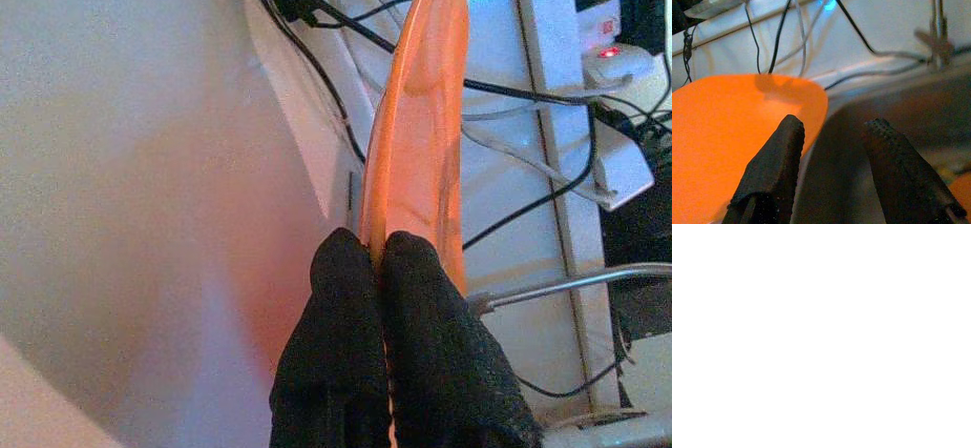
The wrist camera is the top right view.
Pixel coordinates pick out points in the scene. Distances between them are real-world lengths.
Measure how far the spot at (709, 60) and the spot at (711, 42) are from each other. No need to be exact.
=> 2in
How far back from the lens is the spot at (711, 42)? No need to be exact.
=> 19in
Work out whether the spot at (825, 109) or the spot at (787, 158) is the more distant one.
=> the spot at (825, 109)
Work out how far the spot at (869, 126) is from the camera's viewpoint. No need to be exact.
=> 4in
